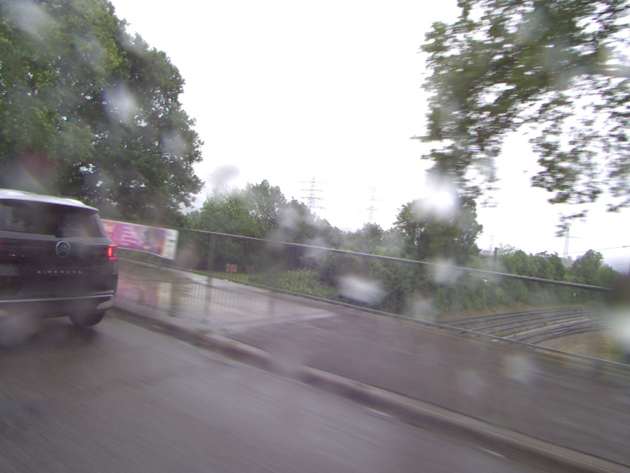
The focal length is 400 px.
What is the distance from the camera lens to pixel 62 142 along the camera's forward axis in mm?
23390

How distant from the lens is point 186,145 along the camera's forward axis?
37.0m

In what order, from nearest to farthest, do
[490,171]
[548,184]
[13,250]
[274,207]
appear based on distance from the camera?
[13,250], [490,171], [548,184], [274,207]

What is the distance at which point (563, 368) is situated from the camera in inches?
1226

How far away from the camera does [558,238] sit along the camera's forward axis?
1183 centimetres

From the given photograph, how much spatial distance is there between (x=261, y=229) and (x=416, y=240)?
2616cm

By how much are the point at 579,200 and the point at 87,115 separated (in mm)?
30303

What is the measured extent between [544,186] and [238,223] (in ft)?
170

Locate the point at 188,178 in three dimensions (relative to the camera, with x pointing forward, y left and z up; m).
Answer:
(37.80, 11.80, 5.21)

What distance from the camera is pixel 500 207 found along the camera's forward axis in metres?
10.3

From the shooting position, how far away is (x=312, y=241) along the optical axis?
7296 cm

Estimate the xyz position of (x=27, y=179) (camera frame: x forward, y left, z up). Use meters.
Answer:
(25.28, 17.73, 3.36)

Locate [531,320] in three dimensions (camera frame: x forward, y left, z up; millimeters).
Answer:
(6329, -3447, -1287)

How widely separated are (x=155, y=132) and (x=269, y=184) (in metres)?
30.4

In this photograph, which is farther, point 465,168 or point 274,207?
point 274,207

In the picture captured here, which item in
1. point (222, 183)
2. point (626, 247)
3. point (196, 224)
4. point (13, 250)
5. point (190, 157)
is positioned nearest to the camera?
point (13, 250)

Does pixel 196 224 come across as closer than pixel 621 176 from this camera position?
No

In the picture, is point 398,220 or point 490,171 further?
point 398,220

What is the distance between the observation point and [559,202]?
12191mm

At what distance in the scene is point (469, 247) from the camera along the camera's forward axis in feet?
227

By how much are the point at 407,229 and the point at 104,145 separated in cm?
4100

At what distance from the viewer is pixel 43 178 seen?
88.6 feet

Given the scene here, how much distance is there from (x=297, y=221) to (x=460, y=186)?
59.9 metres
